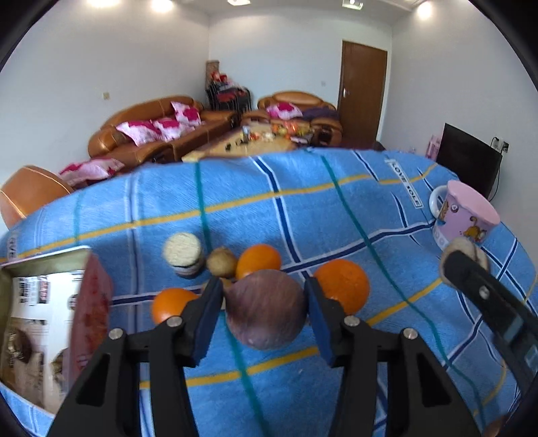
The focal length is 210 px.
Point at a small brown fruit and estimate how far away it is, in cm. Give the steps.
Position in the image: (221, 262)
Opposite edges: (206, 259), (237, 265)
Apparent size = √((237 − 206)² + (265 − 259)²) = 32 px
Real size ≈ 2.7 cm
Depth = focal length × real size ÷ apparent size = 210 × 2.7 ÷ 32 = 17.7 cm
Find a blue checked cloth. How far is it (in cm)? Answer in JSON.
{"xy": [336, 215], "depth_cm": 22.0}
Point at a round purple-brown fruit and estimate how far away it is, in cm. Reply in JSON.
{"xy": [265, 308], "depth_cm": 9.7}
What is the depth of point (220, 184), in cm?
21.1
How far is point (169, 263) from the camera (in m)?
0.155
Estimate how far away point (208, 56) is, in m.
2.959
